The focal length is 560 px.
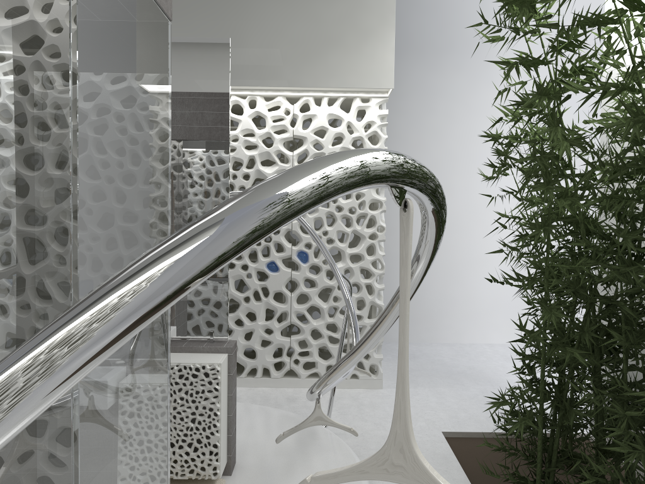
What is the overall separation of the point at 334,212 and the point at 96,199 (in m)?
4.62

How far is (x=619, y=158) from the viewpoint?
8.04ft

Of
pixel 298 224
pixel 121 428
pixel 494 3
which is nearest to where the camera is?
pixel 121 428

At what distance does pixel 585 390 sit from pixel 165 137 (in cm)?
242

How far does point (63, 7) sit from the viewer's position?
4.10 feet

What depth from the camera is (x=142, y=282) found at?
531 mm

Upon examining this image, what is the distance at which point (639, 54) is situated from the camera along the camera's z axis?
4171 millimetres

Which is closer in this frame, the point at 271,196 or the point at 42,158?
the point at 271,196

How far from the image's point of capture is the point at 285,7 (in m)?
5.44

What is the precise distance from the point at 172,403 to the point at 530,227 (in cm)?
228

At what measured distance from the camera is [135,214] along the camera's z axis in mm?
1669

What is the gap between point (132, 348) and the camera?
166cm

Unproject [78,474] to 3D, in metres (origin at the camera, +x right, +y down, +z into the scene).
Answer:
(-0.57, 0.54, 1.30)

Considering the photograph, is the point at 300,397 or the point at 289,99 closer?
the point at 300,397

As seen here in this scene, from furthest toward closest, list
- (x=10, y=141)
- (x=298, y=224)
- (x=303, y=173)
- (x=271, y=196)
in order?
(x=298, y=224)
(x=10, y=141)
(x=303, y=173)
(x=271, y=196)

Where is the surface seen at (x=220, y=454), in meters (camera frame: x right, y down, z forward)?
(-0.62, 1.29, 3.40)

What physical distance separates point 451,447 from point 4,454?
400 centimetres

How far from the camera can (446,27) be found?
8.08 m

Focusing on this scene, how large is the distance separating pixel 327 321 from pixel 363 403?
94 cm

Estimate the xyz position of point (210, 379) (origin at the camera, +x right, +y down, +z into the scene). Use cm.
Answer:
(-67, 82, 334)

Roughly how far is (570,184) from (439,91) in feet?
7.75

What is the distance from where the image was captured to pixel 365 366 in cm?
601
